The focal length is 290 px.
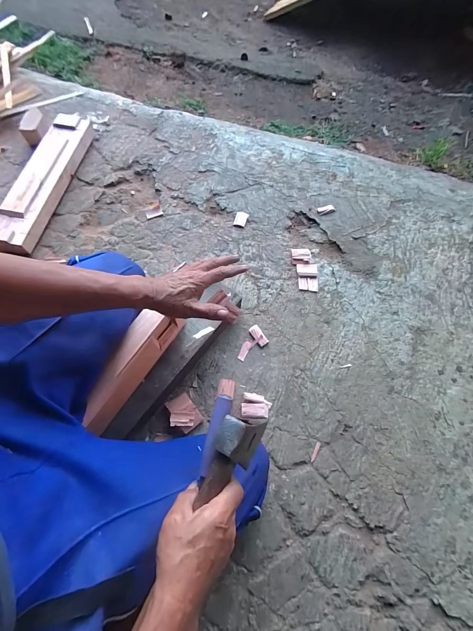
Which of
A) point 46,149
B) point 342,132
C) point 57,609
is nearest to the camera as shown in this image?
point 57,609

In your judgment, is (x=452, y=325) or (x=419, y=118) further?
(x=419, y=118)

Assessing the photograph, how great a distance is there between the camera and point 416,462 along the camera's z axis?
59.2 centimetres

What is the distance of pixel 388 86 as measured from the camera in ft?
4.47

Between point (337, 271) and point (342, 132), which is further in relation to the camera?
point (342, 132)

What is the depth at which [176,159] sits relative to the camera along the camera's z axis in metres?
0.95

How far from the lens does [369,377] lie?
666 millimetres

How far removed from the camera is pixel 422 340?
27.78 inches

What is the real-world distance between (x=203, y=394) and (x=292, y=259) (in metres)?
0.42

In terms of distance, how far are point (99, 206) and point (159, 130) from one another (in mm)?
362

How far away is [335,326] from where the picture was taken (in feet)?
2.37

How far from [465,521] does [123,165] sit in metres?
1.25

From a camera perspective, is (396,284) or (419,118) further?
(419,118)

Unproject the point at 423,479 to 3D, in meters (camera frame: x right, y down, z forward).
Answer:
(0.370, 0.325, 0.579)

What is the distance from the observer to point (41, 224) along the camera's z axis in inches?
32.78

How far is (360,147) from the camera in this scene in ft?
3.71

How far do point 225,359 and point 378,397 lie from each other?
35.1 centimetres

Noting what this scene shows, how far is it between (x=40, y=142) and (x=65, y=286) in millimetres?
848

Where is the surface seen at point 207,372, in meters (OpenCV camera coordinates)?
(-0.067, 0.131, 0.669)

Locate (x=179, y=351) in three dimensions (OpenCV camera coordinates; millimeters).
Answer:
(-121, 78, 626)

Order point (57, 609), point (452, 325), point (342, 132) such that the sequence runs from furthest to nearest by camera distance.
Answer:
point (342, 132)
point (452, 325)
point (57, 609)

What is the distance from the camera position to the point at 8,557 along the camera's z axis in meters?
0.26

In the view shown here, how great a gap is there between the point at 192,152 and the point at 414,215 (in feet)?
2.37
